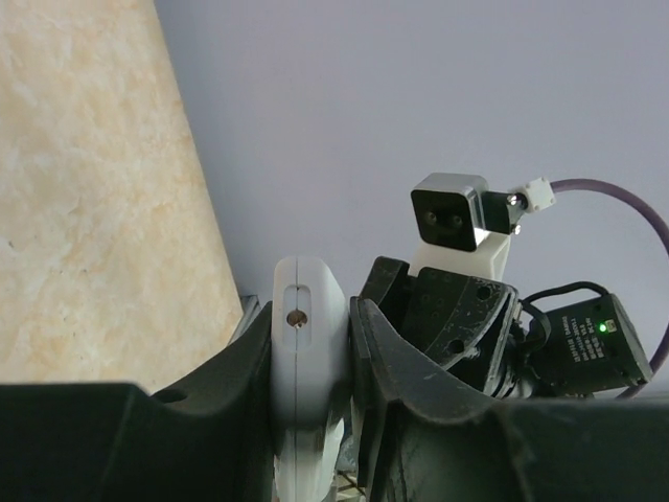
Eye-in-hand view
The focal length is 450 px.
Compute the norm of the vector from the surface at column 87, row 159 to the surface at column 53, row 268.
4.8 inches

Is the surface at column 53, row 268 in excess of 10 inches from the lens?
Yes

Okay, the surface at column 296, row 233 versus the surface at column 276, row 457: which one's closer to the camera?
The surface at column 276, row 457

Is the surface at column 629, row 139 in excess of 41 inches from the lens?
No

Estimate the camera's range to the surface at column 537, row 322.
11.6 inches

